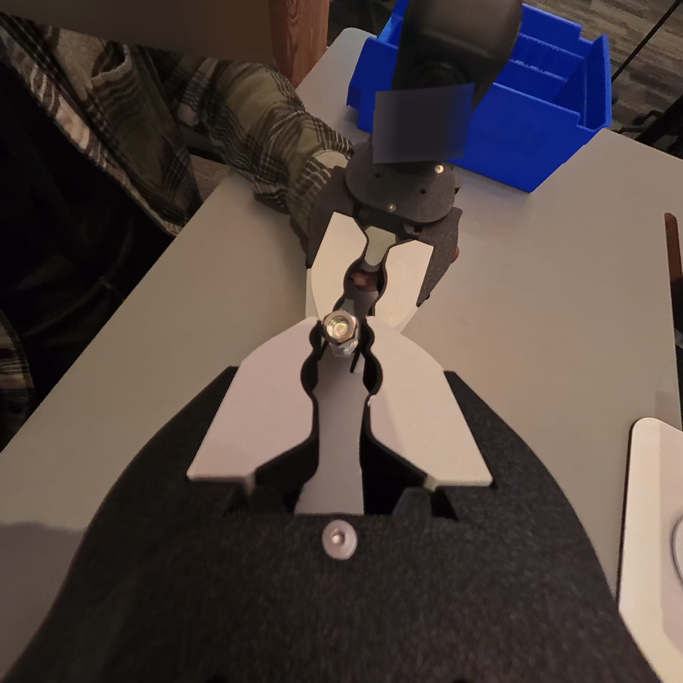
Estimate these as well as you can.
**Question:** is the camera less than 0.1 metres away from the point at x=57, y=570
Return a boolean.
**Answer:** false

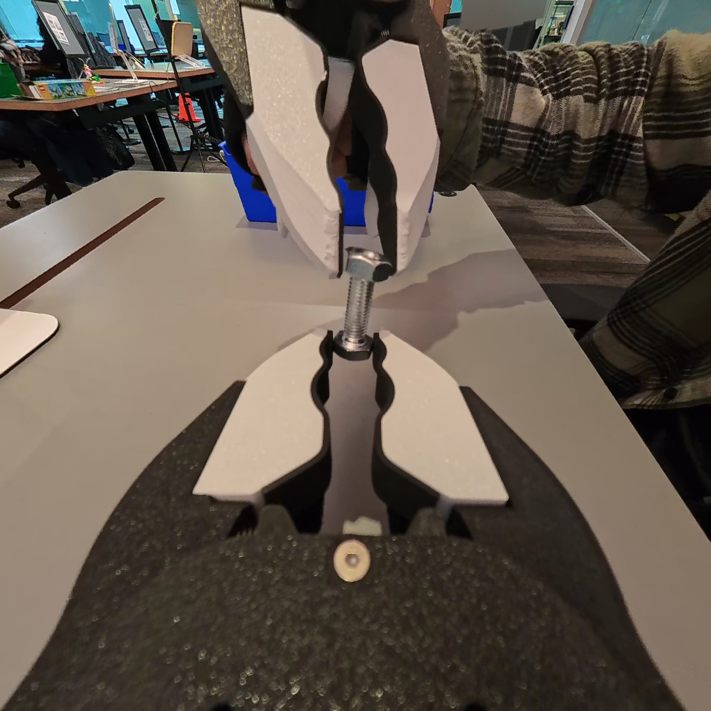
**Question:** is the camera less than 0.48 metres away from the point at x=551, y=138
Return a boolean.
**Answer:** true

